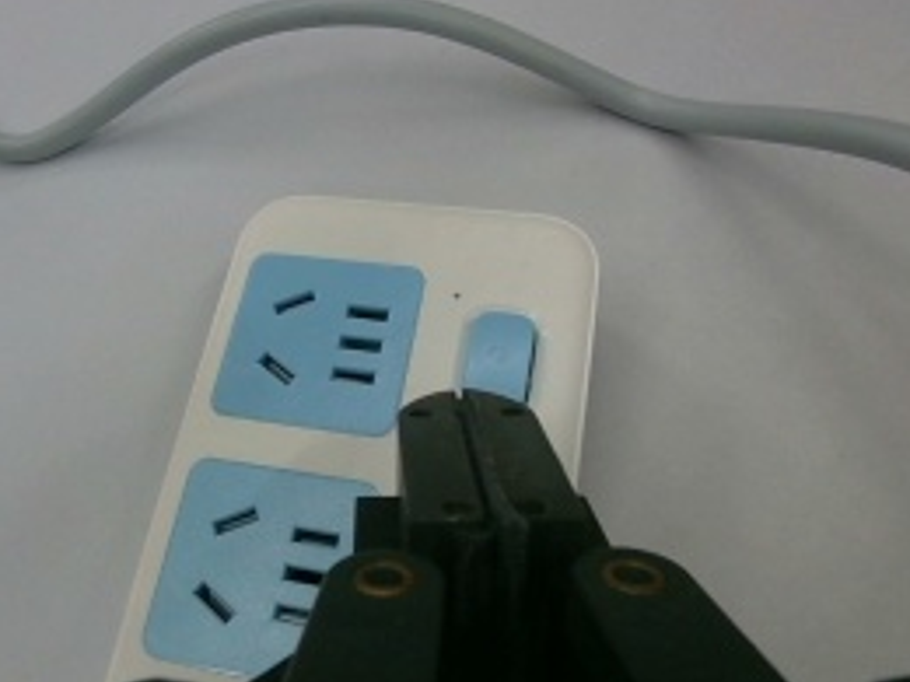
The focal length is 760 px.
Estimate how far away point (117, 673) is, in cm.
12.3
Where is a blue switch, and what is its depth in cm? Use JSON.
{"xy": [502, 351], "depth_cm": 13.6}
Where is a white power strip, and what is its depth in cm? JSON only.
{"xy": [358, 442], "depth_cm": 13.2}
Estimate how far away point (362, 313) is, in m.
0.144
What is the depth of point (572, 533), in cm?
7.8
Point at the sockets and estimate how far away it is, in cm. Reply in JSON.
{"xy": [320, 344], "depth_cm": 14.0}
